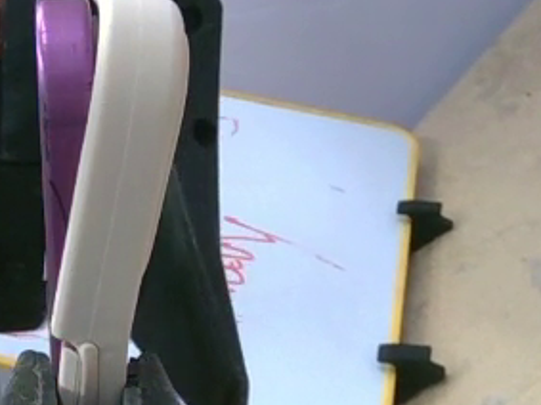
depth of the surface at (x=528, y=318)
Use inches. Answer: Roughly 20.3 in.
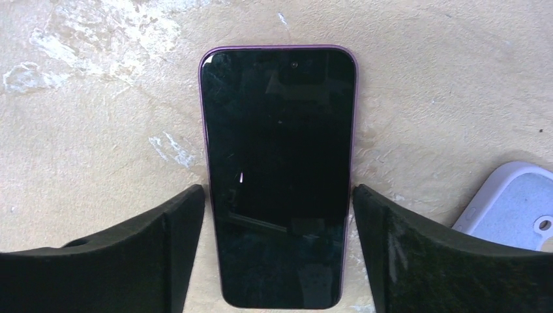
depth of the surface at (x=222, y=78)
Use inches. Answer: Roughly 5.1 in.
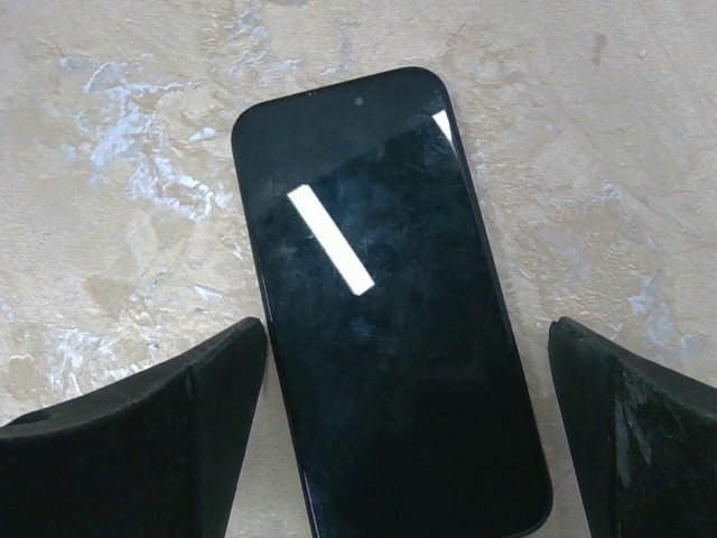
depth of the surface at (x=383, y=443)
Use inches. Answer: Roughly 5.6 in.
